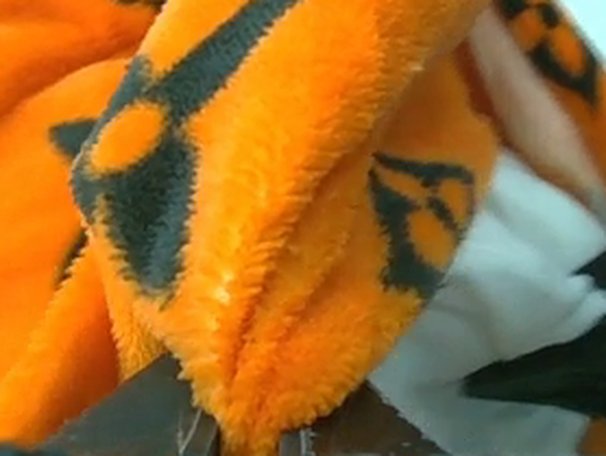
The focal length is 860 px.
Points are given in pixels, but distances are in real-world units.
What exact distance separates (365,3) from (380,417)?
0.051 m

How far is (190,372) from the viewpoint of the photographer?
0.314ft

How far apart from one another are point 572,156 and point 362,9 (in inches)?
6.40

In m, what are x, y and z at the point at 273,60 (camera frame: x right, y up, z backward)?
(-0.004, 0.021, -0.105)

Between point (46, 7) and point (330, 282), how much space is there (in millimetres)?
156

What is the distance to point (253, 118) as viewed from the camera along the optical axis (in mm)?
102

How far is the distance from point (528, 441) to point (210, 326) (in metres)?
0.217

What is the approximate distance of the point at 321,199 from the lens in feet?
0.331

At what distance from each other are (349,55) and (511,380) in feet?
0.591

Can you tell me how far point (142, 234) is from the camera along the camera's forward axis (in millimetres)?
104

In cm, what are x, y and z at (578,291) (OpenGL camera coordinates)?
(7.9, -1.8, -24.7)

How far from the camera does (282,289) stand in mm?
96

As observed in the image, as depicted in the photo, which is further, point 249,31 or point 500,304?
point 500,304

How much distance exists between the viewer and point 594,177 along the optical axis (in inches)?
10.05

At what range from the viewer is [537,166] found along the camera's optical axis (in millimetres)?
250

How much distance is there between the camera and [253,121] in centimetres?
10.2

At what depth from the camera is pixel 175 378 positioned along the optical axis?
98 mm

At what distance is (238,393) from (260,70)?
4.0 cm

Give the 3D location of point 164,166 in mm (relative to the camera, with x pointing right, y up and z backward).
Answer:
(-17, 8, -106)
